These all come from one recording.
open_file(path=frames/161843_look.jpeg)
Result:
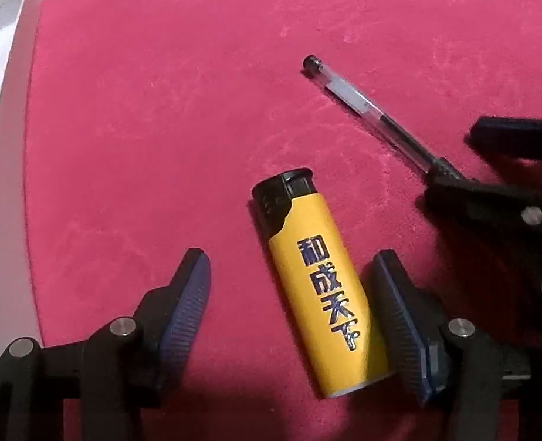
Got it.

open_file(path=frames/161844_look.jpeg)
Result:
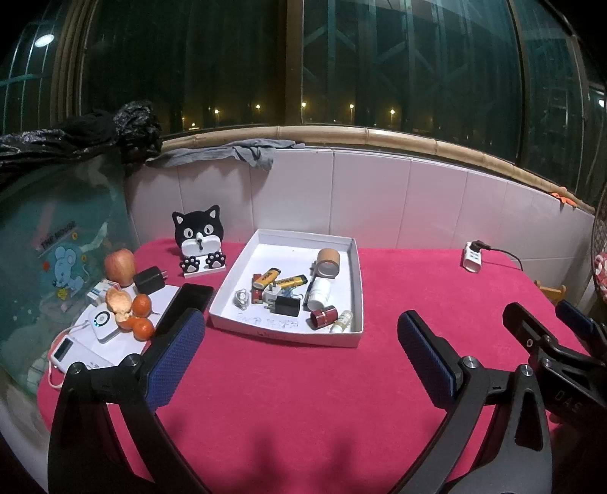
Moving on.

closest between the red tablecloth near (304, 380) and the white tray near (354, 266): red tablecloth
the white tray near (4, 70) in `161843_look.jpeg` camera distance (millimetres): 133
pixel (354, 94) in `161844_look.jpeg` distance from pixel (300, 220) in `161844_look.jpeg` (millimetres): 435
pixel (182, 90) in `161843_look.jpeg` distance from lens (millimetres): 167
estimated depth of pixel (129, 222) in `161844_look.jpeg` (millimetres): 574
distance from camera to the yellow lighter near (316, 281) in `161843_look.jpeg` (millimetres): 105
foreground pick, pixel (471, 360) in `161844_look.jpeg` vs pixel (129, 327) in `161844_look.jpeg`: pixel (471, 360) in `161844_look.jpeg`
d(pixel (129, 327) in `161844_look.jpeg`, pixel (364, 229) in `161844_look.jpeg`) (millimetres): 580
